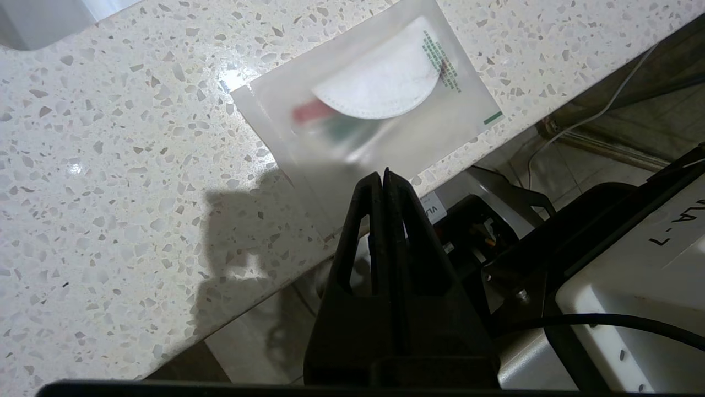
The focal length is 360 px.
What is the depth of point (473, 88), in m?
0.161
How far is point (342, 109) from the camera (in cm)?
14.9
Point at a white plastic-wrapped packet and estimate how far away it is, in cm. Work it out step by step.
Position in the image: (378, 102)
Edge pixels: (278, 165), (460, 45)
Apparent span = sqrt((460 - 278)^2 + (165 - 45)^2) = 218 px
Real span: about 9.7 cm
Depth = focal length * real span / apparent span = 360 * 9.7 / 218 = 16.0 cm
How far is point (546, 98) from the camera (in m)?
0.170
